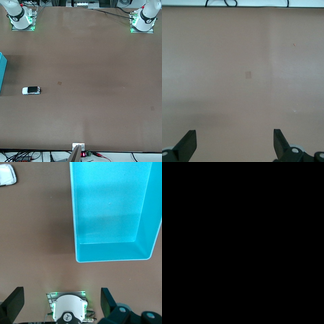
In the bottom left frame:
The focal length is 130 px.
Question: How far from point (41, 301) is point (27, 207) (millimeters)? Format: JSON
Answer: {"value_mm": 503}

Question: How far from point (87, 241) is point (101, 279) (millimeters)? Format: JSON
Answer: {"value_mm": 218}

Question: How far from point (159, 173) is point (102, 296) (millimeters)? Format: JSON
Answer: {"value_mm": 369}

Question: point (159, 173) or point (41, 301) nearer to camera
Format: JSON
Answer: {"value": "point (159, 173)"}

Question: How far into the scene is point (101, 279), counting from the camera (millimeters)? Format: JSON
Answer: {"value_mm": 614}

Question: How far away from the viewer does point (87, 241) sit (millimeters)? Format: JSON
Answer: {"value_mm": 505}

